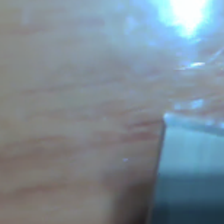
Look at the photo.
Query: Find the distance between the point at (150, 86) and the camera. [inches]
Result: around 11.1 inches
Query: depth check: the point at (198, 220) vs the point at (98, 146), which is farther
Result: the point at (98, 146)
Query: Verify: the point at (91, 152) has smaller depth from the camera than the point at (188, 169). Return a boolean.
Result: false
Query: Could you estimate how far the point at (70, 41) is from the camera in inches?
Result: around 11.2 inches
